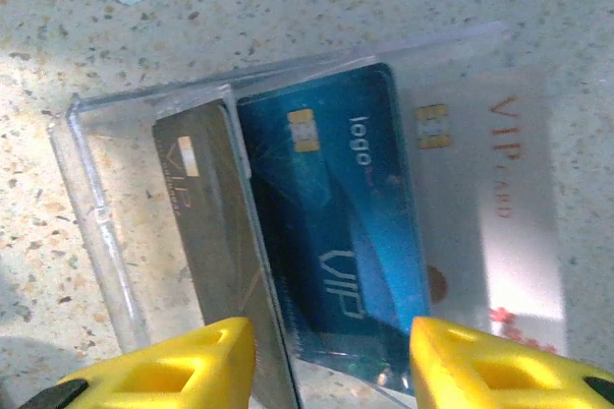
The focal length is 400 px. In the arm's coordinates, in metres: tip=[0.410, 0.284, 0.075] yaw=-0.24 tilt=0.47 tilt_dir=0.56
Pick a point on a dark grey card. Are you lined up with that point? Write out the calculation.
Dark grey card: pixel (203, 217)
Where the gripper would land: (307, 303)
Gap right in the image ≈ -0.027 m
Gap up in the image ≈ 0.025 m
Image right, in the arm's axes = (cos(yaw), sin(yaw)) = (cos(-0.24), sin(-0.24)) = (0.971, -0.238)
Image up, in the arm's axes = (-sin(yaw), cos(yaw)) = (0.238, 0.971)
Move = gap right × image right + gap up × image up = -0.027 × (0.971, -0.238) + 0.025 × (0.238, 0.971) = (-0.020, 0.031) m
New position = tip + move = (0.410, 0.284) + (-0.020, 0.031) = (0.390, 0.315) m
Length of the move = √((-0.020)² + 0.031²) = 0.037 m
Lined up (within 0.02 m)? 0.037 ≥ 0.02, so no
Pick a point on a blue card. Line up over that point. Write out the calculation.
Blue card: pixel (334, 225)
Where the gripper would land: (307, 303)
Gap right in the image ≈ 0.005 m
Gap up in the image ≈ 0.024 m
Image right, in the arm's axes = (cos(yaw), sin(yaw)) = (cos(-0.24), sin(-0.24)) = (0.971, -0.238)
Image up, in the arm's axes = (-sin(yaw), cos(yaw)) = (0.238, 0.971)
Move = gap right × image right + gap up × image up = 0.005 × (0.971, -0.238) + 0.024 × (0.238, 0.971) = (0.011, 0.022) m
New position = tip + move = (0.410, 0.284) + (0.011, 0.022) = (0.421, 0.306) m
Length of the move = √(0.011² + 0.022²) = 0.025 m
Already lined up (within 0.02 m)? 0.025 ≥ 0.02, so no
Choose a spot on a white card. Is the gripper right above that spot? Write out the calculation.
White card: pixel (497, 194)
Where the gripper would land: (307, 303)
Gap right in the image ≈ 0.044 m
Gap up in the image ≈ 0.031 m
Image right, in the arm's axes = (cos(yaw), sin(yaw)) = (cos(-0.24), sin(-0.24)) = (0.971, -0.238)
Image up, in the arm's axes = (-sin(yaw), cos(yaw)) = (0.238, 0.971)
Move = gap right × image right + gap up × image up = 0.044 × (0.971, -0.238) + 0.031 × (0.238, 0.971) = (0.050, 0.020) m
New position = tip + move = (0.410, 0.284) + (0.050, 0.020) = (0.460, 0.304) m
Length of the move = √(0.050² + 0.020²) = 0.054 m
Lined up (within 0.02 m)? 0.054 ≥ 0.02, so no
